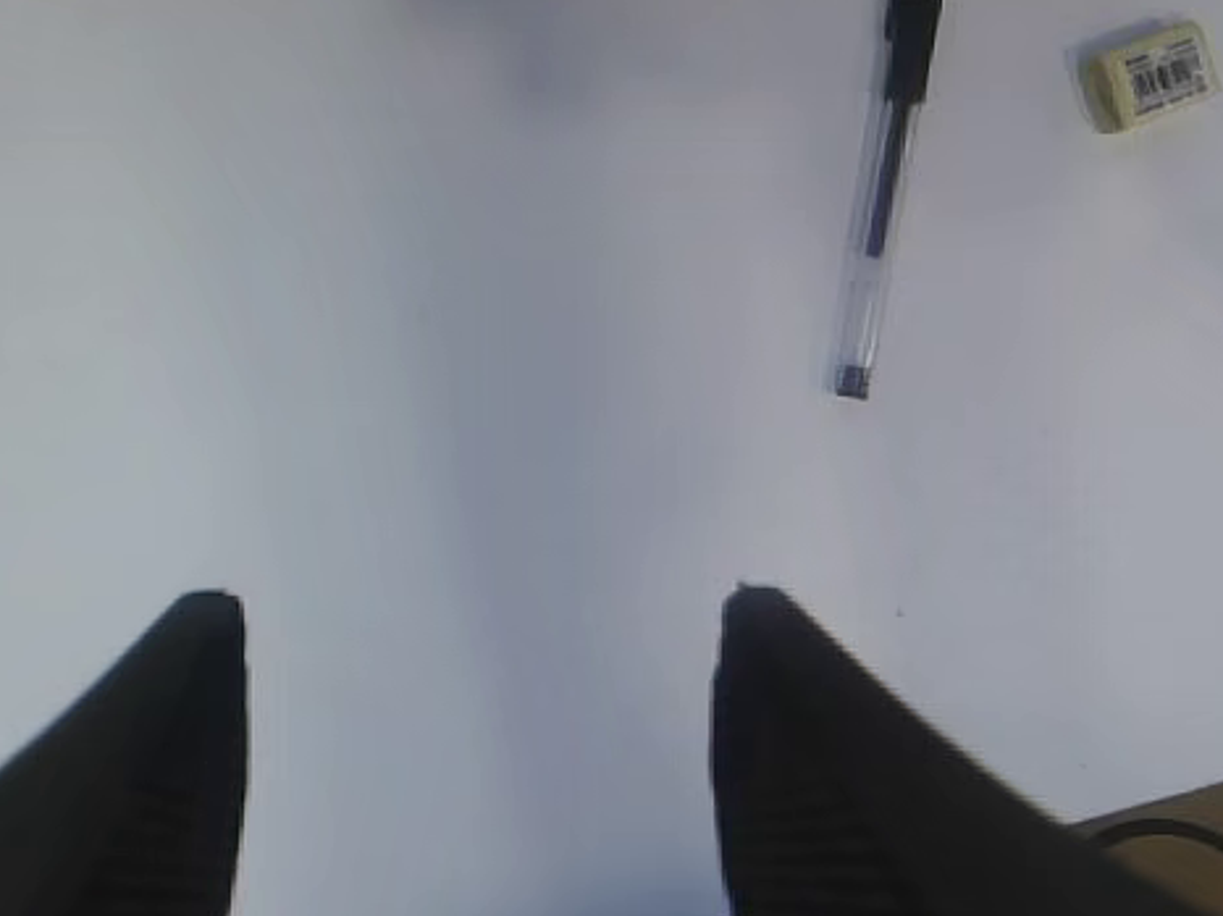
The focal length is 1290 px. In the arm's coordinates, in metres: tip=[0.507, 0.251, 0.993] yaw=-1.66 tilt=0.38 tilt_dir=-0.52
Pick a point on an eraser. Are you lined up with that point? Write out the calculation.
Eraser: at (1161, 72)
Going straight down, the gripper lands at: (332, 445)
Error right in the picture ≈ 0.231 m
Error up in the picture ≈ 0.105 m
Picture right, in the arm's axes = (cos(yaw), sin(yaw)) = (cos(-1.66), sin(-1.66)) = (-0.089, -0.996)
Picture up, in the arm's axes = (-sin(yaw), cos(yaw)) = (0.996, -0.089)
Move = error right · picture right + error up · picture up = 0.231 · (-0.089, -0.996) + 0.105 · (0.996, -0.089) = (0.084, -0.239) m
New position = tip + move = (0.507, 0.251) + (0.084, -0.239) = (0.591, 0.012) m
Length of the move = √(0.084² + (-0.239)²) = 0.253 m
Lined up (within 0.02 m)? 0.253 ≥ 0.02, so no
